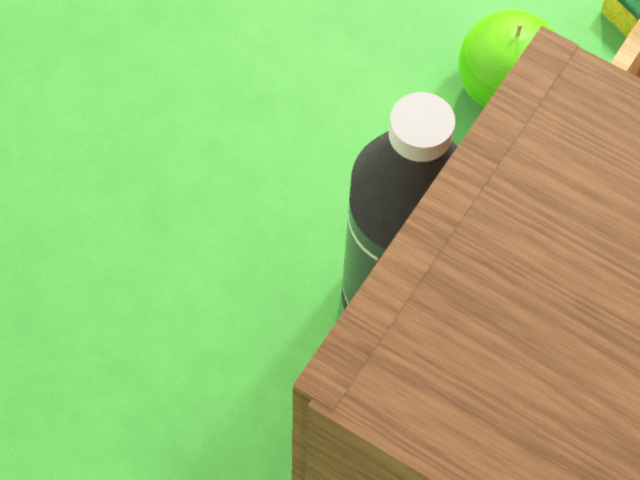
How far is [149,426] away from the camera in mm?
812

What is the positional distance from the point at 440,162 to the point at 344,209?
0.614 ft

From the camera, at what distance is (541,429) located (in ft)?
1.770

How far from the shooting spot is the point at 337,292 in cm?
85.2

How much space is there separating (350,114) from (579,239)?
1.149 feet

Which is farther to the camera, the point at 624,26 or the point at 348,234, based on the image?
the point at 624,26

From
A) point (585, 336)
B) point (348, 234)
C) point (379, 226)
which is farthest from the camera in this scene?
point (348, 234)

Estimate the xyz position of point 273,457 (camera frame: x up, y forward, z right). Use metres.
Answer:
(-0.120, 0.805, -0.026)

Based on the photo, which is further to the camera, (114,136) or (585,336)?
(114,136)

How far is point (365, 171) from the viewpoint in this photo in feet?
2.356

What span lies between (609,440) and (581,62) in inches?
6.54

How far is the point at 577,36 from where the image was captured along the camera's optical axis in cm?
93.7

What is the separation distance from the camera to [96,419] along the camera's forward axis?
813mm

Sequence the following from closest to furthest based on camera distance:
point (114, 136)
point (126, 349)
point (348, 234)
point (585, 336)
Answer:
1. point (585, 336)
2. point (348, 234)
3. point (126, 349)
4. point (114, 136)

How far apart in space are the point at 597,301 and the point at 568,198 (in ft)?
0.150

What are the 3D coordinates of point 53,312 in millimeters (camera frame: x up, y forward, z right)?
(-42, 842, -153)

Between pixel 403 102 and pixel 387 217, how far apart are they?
6.2 centimetres

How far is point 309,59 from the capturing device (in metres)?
0.925

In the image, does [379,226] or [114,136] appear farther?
[114,136]

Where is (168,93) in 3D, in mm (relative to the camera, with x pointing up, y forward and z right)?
(91, 911, -94)

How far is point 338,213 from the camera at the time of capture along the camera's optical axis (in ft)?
2.872

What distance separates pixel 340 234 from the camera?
2.851ft

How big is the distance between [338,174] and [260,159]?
4.8 cm
